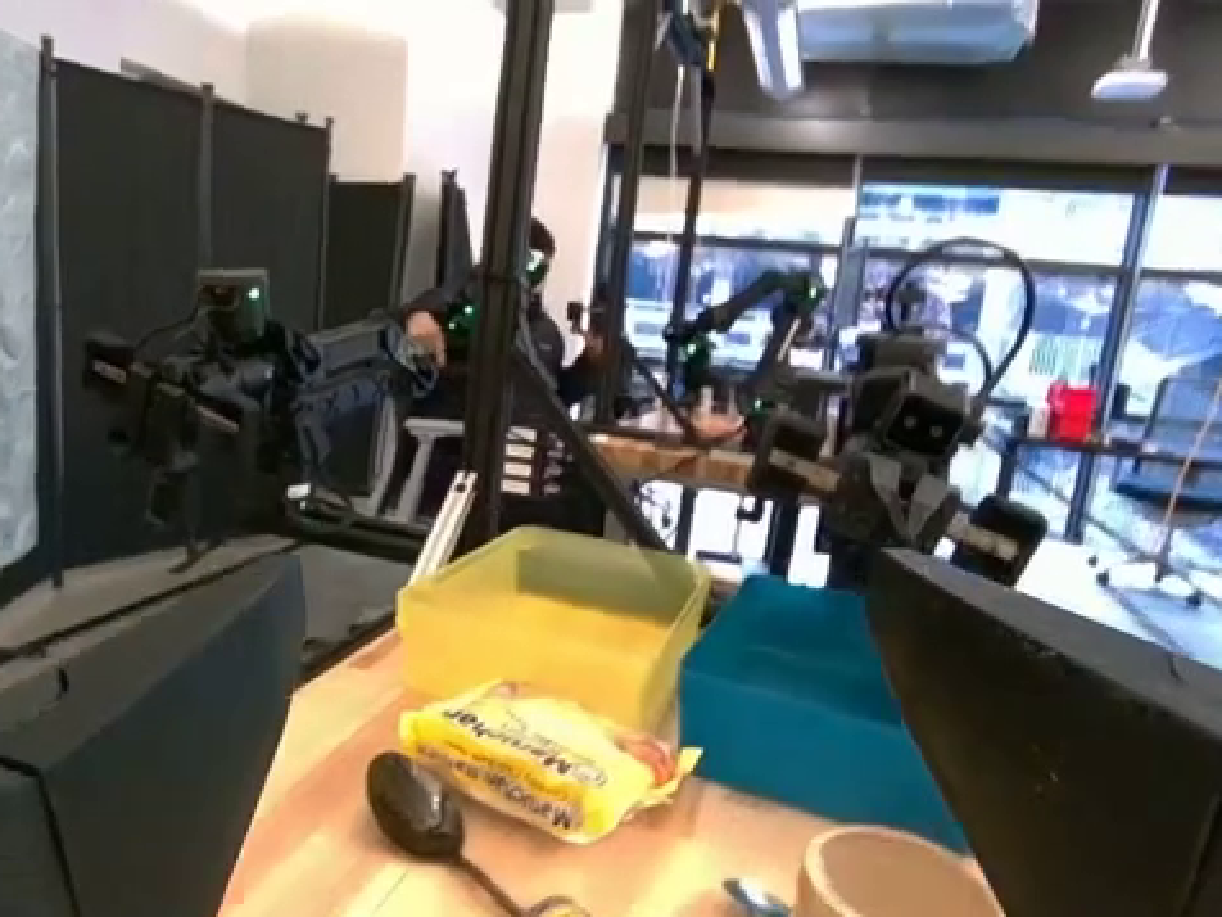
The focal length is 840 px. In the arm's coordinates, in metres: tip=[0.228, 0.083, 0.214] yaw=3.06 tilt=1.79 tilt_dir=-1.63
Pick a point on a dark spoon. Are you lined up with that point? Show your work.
Dark spoon: at (419, 805)
Where the gripper would land, going straight down: below the picture
Error right in the picture: about -0.051 m
Error up in the picture: about 0.278 m
Picture right, in the arm's axes = (cos(yaw), sin(yaw)) = (cos(3.06), sin(3.06)) = (-0.997, 0.082)
Picture up, in the arm's axes = (-sin(yaw), cos(yaw)) = (-0.082, -0.997)
Move = error right * picture right + error up * picture up = -0.051 * (-0.997, 0.082) + 0.278 * (-0.082, -0.997) = (0.028, -0.281) m
Goal = tip + move = (0.228, 0.083) + (0.028, -0.281) = (0.256, -0.198) m
Length of the move = sqrt(0.028^2 + (-0.281)^2) = 0.282 m
Lined up (within 0.02 m)? 0.282 >= 0.02, so no
